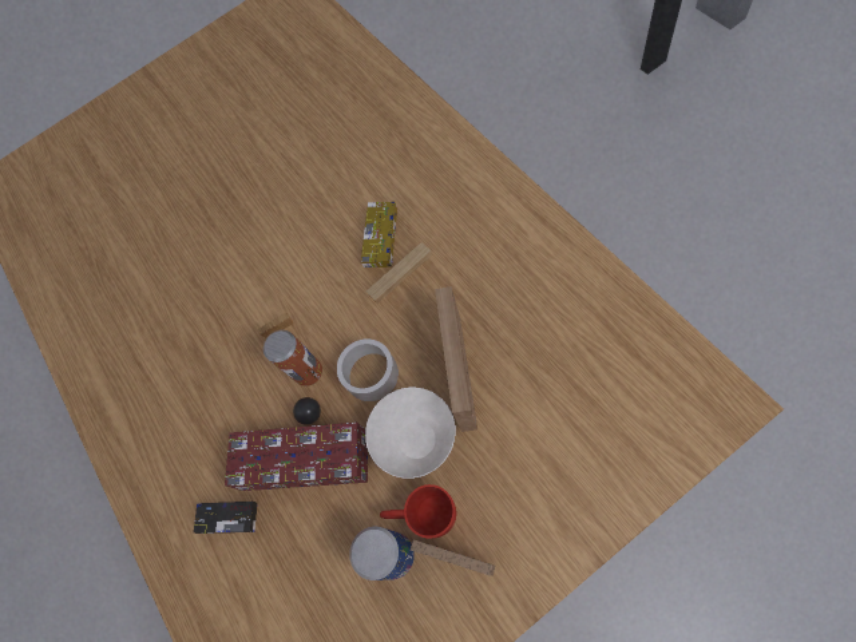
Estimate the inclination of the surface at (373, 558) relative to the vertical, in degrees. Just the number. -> 90
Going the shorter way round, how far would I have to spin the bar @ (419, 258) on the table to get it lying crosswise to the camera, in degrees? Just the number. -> 42
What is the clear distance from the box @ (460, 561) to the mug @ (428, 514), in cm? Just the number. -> 0.6
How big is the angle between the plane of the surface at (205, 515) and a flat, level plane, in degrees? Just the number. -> 0
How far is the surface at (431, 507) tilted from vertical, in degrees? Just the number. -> 89
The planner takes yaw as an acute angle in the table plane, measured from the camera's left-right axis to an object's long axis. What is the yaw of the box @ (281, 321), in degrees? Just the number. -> 30
